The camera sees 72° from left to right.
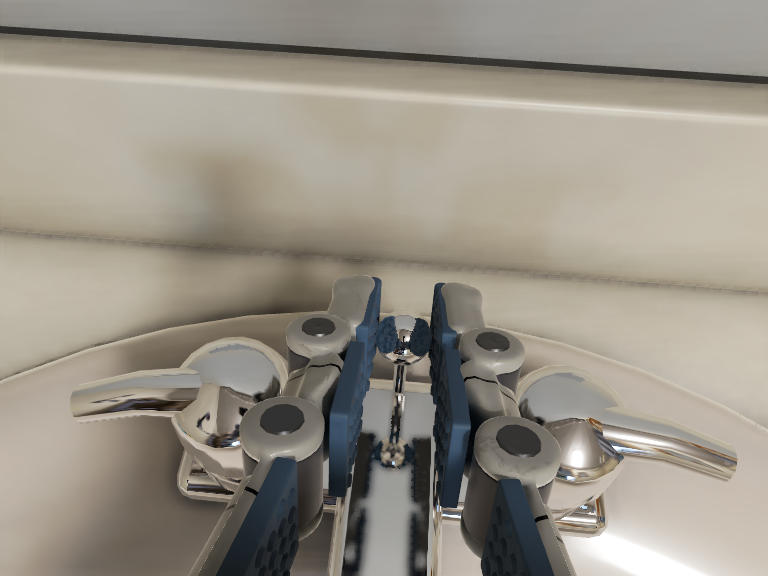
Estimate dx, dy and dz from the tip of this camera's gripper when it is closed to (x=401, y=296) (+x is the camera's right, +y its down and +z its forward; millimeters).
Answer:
(4, -11, 124)

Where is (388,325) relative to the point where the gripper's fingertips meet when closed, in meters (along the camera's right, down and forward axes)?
(-0.004, -0.005, 0.005)

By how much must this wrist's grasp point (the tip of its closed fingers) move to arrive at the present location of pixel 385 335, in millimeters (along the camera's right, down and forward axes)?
(-5, -3, 5)

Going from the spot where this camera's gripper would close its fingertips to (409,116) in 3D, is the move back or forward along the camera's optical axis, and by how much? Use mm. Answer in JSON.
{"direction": "forward", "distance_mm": 47}

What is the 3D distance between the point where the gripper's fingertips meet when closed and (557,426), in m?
0.052

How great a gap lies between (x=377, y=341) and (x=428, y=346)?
14 mm

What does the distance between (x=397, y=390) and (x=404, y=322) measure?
0.049m

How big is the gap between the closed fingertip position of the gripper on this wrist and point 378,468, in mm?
54

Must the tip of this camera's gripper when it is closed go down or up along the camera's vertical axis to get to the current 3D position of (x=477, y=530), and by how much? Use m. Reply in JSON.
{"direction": "down", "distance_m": 0.029}

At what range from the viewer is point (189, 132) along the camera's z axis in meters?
0.203

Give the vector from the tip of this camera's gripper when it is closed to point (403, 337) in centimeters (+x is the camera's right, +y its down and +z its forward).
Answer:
(0.0, -0.2, 0.3)

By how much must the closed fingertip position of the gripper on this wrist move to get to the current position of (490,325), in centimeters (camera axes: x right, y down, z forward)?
(4.7, 0.3, 11.7)

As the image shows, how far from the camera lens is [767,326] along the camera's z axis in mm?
257

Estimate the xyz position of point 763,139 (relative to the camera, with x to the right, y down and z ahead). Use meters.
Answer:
(0.130, -0.051, 0.181)

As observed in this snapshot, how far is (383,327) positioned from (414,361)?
13 mm

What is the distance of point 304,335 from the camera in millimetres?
119

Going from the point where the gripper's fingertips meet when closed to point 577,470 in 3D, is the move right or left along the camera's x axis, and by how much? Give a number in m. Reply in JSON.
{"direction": "right", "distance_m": 0.049}

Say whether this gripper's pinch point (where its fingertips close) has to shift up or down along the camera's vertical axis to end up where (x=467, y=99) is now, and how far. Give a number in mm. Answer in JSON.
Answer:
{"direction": "up", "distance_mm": 79}

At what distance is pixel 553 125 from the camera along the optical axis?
0.184 m

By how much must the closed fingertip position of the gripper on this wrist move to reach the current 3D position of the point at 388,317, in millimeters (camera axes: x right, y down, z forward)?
(-4, -7, 8)
